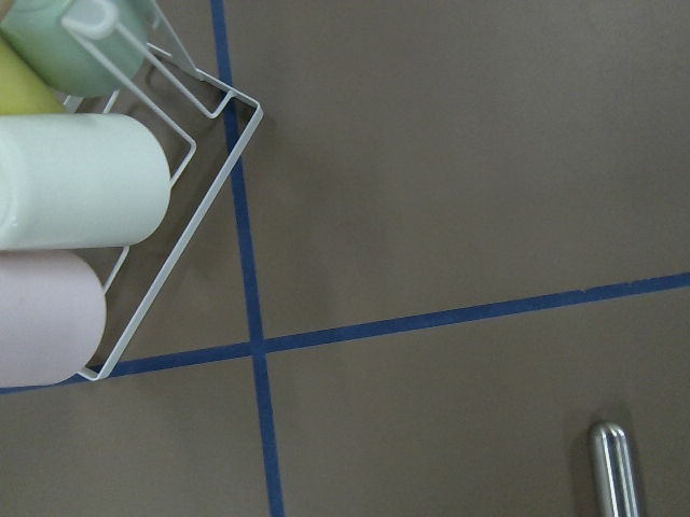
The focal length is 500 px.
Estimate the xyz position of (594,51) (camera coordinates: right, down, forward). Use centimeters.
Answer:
(18.9, -16.0, 37.9)

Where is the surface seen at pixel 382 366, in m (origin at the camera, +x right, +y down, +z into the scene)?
(0.026, 0.075, 0.356)

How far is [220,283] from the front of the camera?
366mm

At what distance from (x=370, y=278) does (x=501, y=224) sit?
10.4 centimetres

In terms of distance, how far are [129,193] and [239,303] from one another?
0.429 ft

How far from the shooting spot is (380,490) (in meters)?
0.35

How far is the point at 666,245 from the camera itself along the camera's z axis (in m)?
0.36

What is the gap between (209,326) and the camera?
0.36m

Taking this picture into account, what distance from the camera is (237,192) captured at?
37.4 centimetres

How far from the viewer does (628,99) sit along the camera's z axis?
373 millimetres

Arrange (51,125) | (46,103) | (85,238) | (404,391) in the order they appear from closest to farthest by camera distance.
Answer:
(51,125) → (85,238) → (46,103) → (404,391)

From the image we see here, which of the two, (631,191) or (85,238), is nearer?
(85,238)

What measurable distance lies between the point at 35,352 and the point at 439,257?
0.25 metres

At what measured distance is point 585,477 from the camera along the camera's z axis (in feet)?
1.12

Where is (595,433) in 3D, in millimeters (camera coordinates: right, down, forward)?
(171, 118, 343)

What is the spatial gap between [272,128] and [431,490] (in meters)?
0.28

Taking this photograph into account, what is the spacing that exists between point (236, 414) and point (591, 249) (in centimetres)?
28.0

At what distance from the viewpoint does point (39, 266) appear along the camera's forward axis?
0.25 metres

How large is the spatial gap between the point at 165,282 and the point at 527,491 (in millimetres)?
295

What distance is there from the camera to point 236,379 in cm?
35.8

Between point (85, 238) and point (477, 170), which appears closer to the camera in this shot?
point (85, 238)

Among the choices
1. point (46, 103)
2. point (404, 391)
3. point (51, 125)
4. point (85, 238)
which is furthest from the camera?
point (404, 391)

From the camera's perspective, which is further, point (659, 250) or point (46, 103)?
point (659, 250)
